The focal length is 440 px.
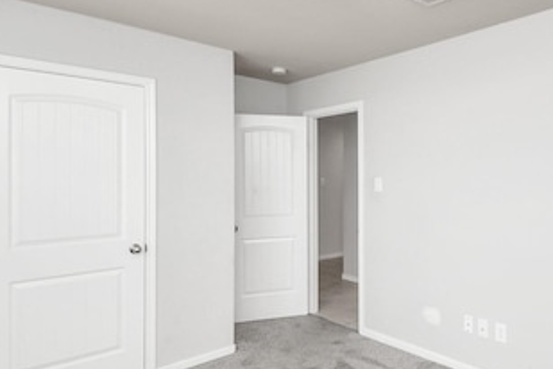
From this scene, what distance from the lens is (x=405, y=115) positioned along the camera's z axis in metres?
3.38

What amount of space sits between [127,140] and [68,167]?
372 mm

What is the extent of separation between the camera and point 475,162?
282cm

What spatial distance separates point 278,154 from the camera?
4.44m

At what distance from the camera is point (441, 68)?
10.1ft

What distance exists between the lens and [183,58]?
3.47m

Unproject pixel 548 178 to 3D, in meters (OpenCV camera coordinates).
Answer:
(1.63, -0.04, 2.35)

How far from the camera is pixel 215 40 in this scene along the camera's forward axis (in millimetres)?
3440

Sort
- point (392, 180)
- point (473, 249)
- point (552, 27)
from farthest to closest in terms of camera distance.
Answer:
point (392, 180) > point (473, 249) > point (552, 27)

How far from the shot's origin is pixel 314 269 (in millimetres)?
4599

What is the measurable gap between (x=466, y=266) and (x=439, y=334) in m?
0.59

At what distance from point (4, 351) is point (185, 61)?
2.07 metres

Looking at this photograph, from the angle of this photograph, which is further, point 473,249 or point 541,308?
point 473,249

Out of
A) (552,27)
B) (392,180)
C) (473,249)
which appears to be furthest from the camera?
(392,180)

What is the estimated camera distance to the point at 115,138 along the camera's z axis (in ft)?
10.6

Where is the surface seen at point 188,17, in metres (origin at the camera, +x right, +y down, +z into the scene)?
(-0.49, -1.04, 3.00)

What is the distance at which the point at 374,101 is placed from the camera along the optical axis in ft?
12.0

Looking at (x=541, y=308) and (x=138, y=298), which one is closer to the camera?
(x=541, y=308)

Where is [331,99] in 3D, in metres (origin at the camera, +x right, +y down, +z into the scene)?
(0.56, -0.79, 4.16)

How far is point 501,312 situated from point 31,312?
2.84 metres

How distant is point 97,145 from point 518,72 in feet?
8.88

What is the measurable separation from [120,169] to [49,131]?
0.43 m
